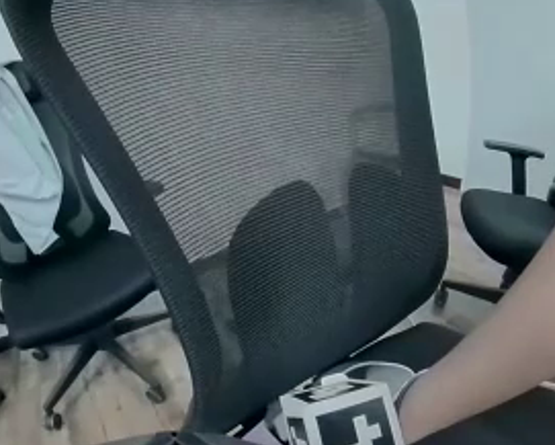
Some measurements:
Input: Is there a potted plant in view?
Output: No, there is no potted plant in view.
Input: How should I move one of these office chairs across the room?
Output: Roll it gently on its casters.
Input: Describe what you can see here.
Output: A black mesh office chair fills the middle of the view, with other black chairs around it on a wood-look floor, a pale garment over one of them, and an arm beside a black-and-white patterned object at the bottom.
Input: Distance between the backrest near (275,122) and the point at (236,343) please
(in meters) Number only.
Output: 0.223
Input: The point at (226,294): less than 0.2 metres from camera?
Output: no
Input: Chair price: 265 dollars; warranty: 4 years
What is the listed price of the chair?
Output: The chair is listed at 265 dollars.
